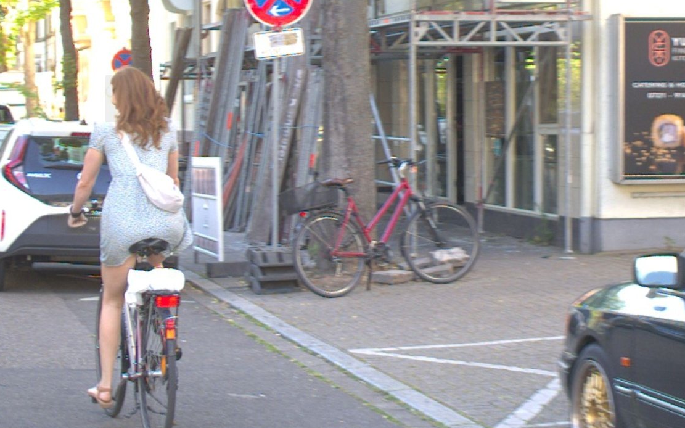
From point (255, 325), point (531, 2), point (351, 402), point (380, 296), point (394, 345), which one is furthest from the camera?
point (531, 2)

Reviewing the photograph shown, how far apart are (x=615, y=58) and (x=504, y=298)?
4.22 meters

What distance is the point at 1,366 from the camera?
12880mm

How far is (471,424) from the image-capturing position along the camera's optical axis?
10.8 m

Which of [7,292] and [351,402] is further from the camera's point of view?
[7,292]

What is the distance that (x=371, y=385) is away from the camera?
1246 centimetres

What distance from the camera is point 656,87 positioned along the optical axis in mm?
20182

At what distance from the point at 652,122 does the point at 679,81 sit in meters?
0.47

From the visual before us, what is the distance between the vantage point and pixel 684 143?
2019 centimetres

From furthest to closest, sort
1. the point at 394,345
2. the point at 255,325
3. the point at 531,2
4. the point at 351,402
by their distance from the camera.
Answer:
the point at 531,2 → the point at 255,325 → the point at 394,345 → the point at 351,402

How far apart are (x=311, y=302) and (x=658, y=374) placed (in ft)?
31.5

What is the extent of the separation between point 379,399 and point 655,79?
898 cm

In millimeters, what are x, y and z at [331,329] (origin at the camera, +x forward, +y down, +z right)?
(15524, 840, -80)

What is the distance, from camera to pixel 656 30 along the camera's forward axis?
2007cm

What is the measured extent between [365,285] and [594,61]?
4.59 m

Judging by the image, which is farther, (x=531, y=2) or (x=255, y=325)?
(x=531, y=2)

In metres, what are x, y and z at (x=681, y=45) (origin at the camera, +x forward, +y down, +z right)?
(20.12, -1.59, 3.23)

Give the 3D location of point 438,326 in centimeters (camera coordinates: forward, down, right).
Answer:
(1539, 81, 70)

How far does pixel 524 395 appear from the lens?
11.7 metres

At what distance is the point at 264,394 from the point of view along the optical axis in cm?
1195

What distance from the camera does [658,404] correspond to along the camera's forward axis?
8067mm

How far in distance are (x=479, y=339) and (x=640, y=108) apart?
6138 millimetres

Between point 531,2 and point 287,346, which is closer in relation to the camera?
point 287,346
